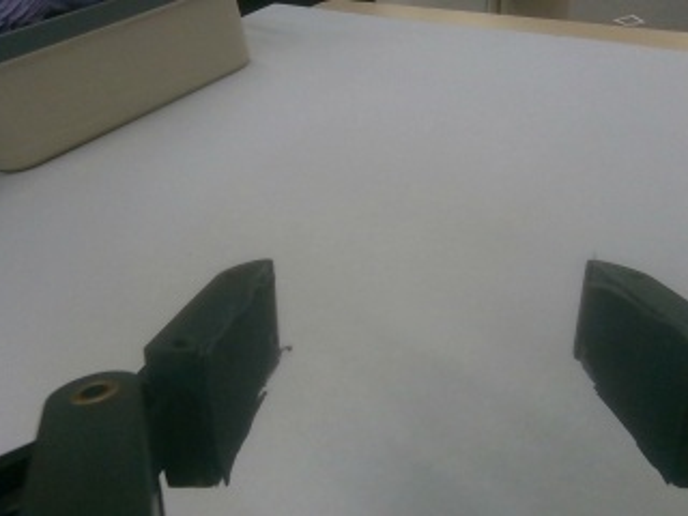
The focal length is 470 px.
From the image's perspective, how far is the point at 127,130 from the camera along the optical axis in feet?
1.352

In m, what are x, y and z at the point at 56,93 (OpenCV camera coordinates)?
(-0.218, -0.126, 0.376)

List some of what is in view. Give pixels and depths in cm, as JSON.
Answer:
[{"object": "white table", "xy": [534, 138], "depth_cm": 29.2}]

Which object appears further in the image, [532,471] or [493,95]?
[493,95]

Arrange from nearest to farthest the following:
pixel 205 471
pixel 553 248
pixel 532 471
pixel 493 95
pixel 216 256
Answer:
pixel 205 471 < pixel 532 471 < pixel 553 248 < pixel 216 256 < pixel 493 95

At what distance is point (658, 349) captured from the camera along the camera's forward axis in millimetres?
70

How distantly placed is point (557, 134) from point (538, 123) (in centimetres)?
1.9

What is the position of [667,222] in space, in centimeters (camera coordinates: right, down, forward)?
(16.0, -1.8, 21.7)

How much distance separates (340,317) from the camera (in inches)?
8.55

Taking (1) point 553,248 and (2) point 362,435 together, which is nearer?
(2) point 362,435

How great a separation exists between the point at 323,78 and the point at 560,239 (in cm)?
28.0

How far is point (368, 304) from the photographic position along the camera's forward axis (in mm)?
219

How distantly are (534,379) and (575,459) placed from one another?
0.032m

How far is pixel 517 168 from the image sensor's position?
0.272m

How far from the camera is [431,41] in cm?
44.2

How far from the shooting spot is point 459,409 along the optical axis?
0.172 m

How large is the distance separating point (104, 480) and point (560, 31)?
53.3cm

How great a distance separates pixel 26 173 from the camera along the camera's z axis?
0.386 m
